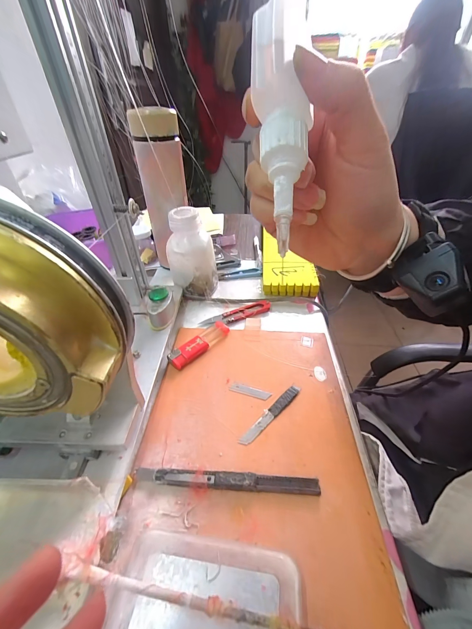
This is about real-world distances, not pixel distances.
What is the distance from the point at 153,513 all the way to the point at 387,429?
267 mm

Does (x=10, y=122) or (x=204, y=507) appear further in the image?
(x=10, y=122)

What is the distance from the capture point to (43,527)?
0.172 meters

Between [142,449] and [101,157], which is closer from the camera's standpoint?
[142,449]

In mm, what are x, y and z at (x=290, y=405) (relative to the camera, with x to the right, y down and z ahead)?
(53, 88, 257)

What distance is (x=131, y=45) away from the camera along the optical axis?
3.293 ft

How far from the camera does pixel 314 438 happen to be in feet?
0.766

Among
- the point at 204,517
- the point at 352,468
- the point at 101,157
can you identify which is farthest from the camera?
the point at 101,157

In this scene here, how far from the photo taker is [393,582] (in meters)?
0.164

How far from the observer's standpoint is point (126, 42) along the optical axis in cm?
97.7

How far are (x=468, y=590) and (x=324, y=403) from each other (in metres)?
0.145

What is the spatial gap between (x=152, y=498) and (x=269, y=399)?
12.8 cm

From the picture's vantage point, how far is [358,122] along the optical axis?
12.2 centimetres

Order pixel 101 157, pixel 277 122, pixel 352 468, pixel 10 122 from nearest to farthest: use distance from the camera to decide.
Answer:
1. pixel 277 122
2. pixel 352 468
3. pixel 101 157
4. pixel 10 122

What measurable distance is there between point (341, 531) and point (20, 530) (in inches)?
8.39

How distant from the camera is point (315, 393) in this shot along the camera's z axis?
26.6cm

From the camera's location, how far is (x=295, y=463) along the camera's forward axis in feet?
0.714

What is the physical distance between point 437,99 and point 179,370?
100.1 centimetres

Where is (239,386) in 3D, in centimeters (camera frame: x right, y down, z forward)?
(0.3, 7.5, 27.5)

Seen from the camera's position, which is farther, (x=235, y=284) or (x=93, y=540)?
(x=235, y=284)

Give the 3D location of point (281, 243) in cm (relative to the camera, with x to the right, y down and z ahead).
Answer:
(1.9, -3.0, 11.2)

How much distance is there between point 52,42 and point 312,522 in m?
0.403

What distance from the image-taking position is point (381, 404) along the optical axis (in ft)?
1.101
